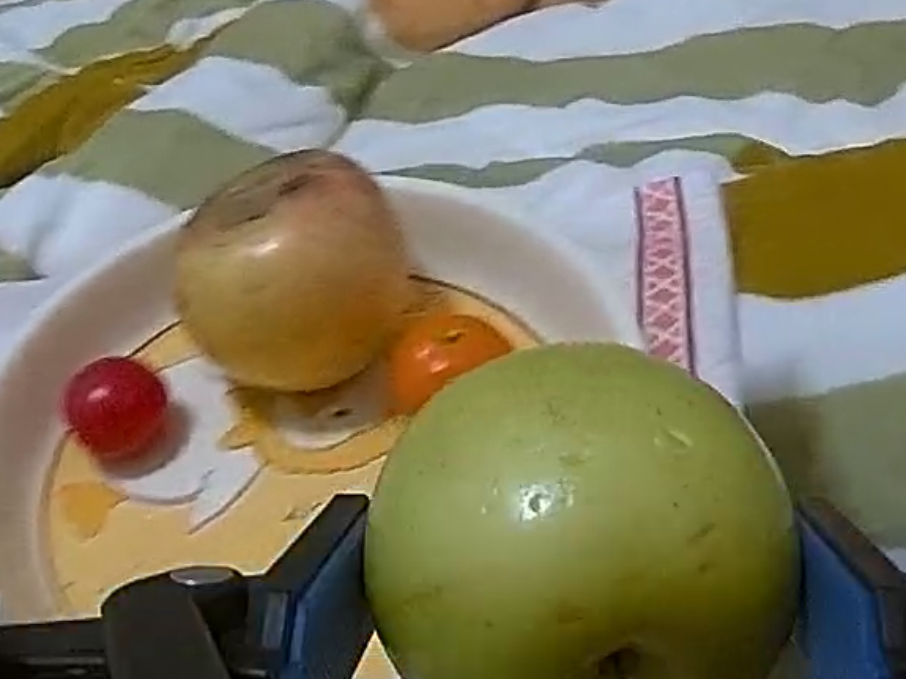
Is a rightward move in the image the correct choice for getting from the green apple at (583, 552) to the yellowish apple at (292, 285)?
=> no
As a shutter curtain closes across the frame starting from the right, which is hidden last, the yellowish apple at (292, 285) or the green apple at (583, 552)?
=> the yellowish apple
If the robot turns its camera a little to the left, does the plate at (14, 438) move toward the middle of the view?
=> yes
If this image were split down the middle into two tiles, which tile would lack the part of the plate at (14, 438), left or right?
=> right
